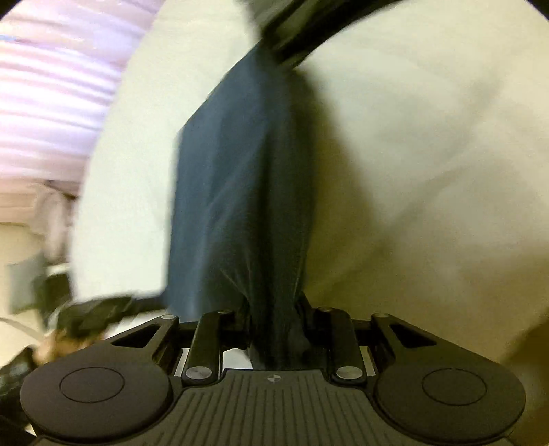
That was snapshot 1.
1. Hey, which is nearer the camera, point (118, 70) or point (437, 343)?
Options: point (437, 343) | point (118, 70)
point (437, 343)
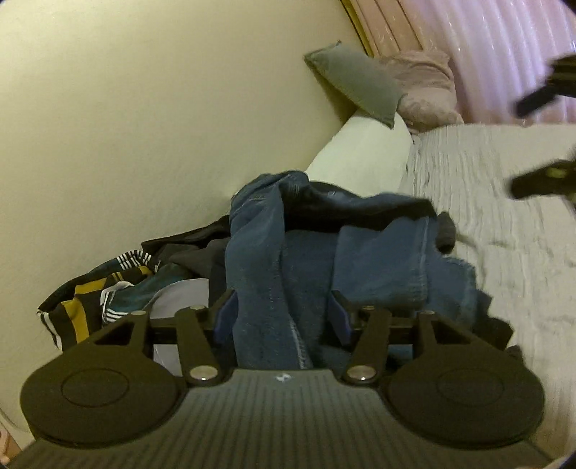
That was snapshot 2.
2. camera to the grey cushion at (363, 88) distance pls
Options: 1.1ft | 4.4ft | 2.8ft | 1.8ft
2.8ft
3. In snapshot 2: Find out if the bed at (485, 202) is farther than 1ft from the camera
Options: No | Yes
Yes
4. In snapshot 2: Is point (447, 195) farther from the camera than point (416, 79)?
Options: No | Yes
No
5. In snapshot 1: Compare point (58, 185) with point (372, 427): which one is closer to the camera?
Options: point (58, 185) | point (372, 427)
point (372, 427)
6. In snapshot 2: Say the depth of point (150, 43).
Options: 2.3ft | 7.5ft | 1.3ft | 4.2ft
1.3ft
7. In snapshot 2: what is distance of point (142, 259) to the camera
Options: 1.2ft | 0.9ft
1.2ft
